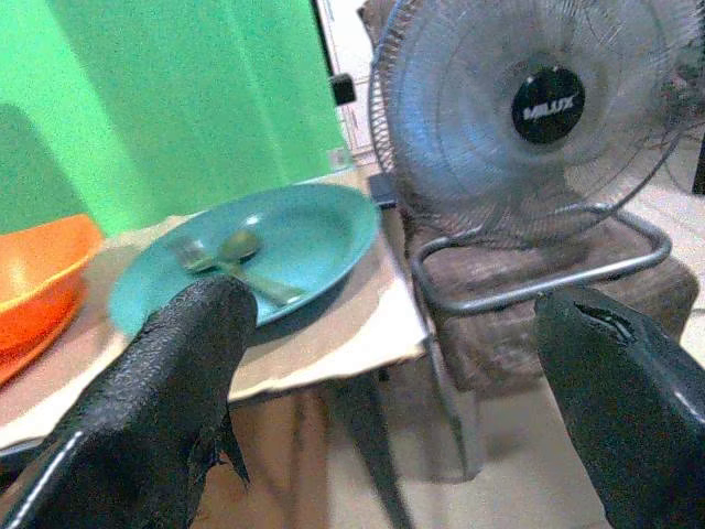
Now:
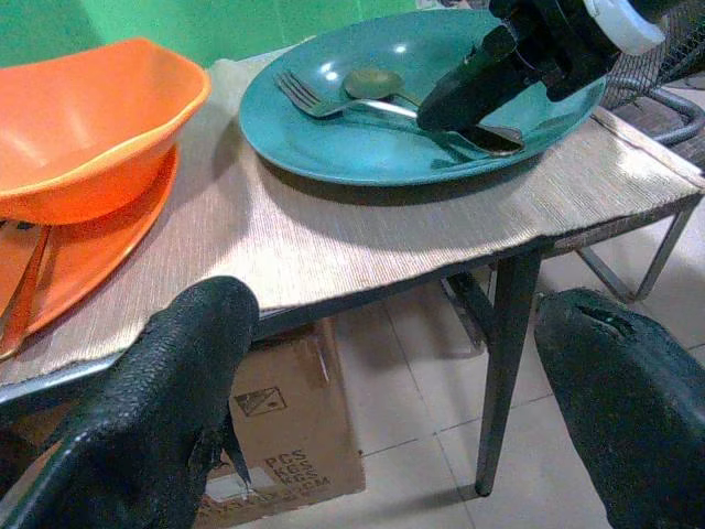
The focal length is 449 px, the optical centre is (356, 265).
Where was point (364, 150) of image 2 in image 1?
hidden
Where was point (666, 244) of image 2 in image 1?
hidden
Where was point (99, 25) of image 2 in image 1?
[81, 198]
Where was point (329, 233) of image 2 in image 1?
hidden
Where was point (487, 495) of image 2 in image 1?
out of view
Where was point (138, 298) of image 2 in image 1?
out of view
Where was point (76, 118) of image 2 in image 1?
[20, 271]
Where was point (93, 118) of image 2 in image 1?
[31, 271]
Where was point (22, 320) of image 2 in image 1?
out of view
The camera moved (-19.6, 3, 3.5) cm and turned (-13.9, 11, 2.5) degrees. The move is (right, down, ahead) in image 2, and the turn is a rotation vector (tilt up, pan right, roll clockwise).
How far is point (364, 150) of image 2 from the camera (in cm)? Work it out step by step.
Same point in image 1: hidden, so can't triangulate
Depth: about 28.1 cm
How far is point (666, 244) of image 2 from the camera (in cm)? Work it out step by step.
Same point in image 1: hidden, so can't triangulate
Depth: about 83.6 cm
